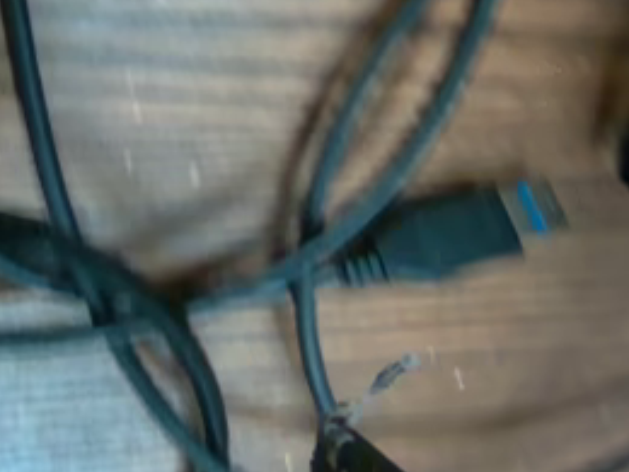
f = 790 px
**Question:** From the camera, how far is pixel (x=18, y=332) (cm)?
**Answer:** approximately 14.2 cm

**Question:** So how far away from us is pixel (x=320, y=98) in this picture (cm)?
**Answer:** approximately 15.4 cm

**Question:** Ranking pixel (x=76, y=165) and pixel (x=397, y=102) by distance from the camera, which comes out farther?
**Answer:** pixel (x=397, y=102)

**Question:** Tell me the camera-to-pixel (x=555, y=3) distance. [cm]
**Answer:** approximately 16.9 cm

